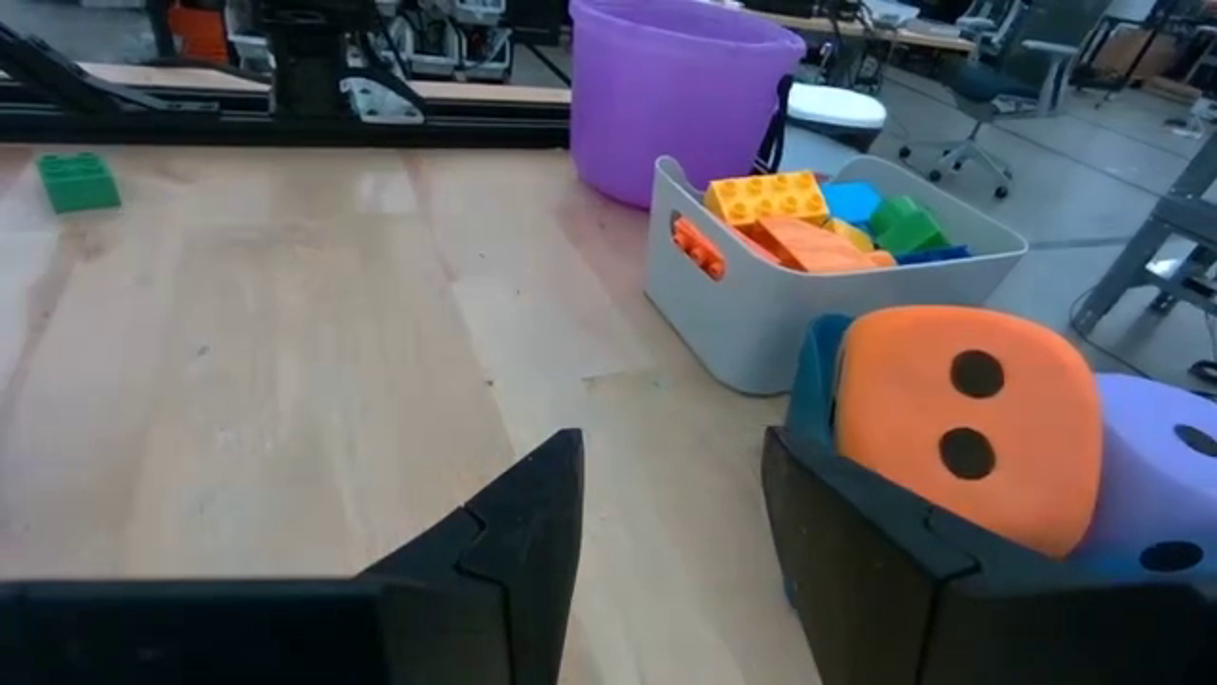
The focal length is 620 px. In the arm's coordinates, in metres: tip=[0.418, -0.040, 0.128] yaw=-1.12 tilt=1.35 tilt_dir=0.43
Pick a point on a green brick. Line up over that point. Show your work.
Green brick: pixel (78, 181)
Where the gripper would land: below the image
Error right in the image ≈ -0.315 m
Error up in the image ≈ 0.266 m
Image right, in the arm's axes = (cos(yaw), sin(yaw)) = (cos(-1.12), sin(-1.12)) = (0.436, -0.900)
Image up, in the arm's axes = (-sin(yaw), cos(yaw)) = (0.900, 0.436)
Move = error right * image right + error up * image up = -0.315 * (0.436, -0.900) + 0.266 * (0.900, 0.436) = (0.102, 0.399) m
Target = tip + move = (0.418, -0.040) + (0.102, 0.399) = (0.520, 0.359) m
Distance to move = sqrt(0.102^2 + 0.399^2) = 0.412 m
Lined up before the move (within 0.02 m)? 0.412 >= 0.02, so no
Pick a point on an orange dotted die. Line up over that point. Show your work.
Orange dotted die: pixel (970, 421)
Where the gripper would land: below the image
Error right in the image ≈ 0.114 m
Error up in the image ≈ 0.074 m
Image right, in the arm's axes = (cos(yaw), sin(yaw)) = (cos(-1.12), sin(-1.12)) = (0.436, -0.900)
Image up, in the arm's axes = (-sin(yaw), cos(yaw)) = (0.900, 0.436)
Move = error right * image right + error up * image up = 0.114 * (0.436, -0.900) + 0.074 * (0.900, 0.436) = (0.116, -0.070) m
Target = tip + move = (0.418, -0.040) + (0.116, -0.070) = (0.534, -0.110) m
Distance to move = sqrt(0.116^2 + (-0.070)^2) = 0.135 m
Lined up before the move (within 0.02 m)? 0.135 >= 0.02, so no
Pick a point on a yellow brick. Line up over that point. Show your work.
Yellow brick: pixel (750, 198)
Where the gripper would land: below the image
Error right in the image ≈ 0.072 m
Error up in the image ≈ 0.255 m
Image right, in the arm's axes = (cos(yaw), sin(yaw)) = (cos(-1.12), sin(-1.12)) = (0.436, -0.900)
Image up, in the arm's axes = (-sin(yaw), cos(yaw)) = (0.900, 0.436)
Move = error right * image right + error up * image up = 0.072 * (0.436, -0.900) + 0.255 * (0.900, 0.436) = (0.261, 0.046) m
Target = tip + move = (0.418, -0.040) + (0.261, 0.046) = (0.679, 0.006) m
Distance to move = sqrt(0.261^2 + 0.046^2) = 0.265 m
Lined up before the move (within 0.02 m)? 0.265 >= 0.02, so no
